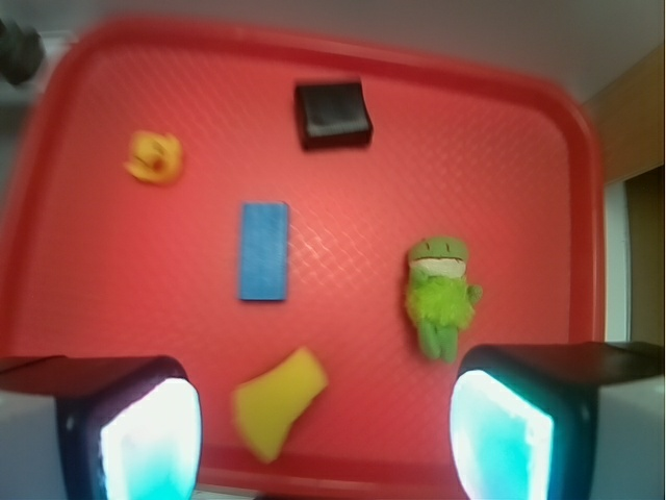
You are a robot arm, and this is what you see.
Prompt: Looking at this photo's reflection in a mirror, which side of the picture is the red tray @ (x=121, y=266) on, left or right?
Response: right

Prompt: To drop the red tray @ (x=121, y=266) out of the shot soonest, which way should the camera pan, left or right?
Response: right

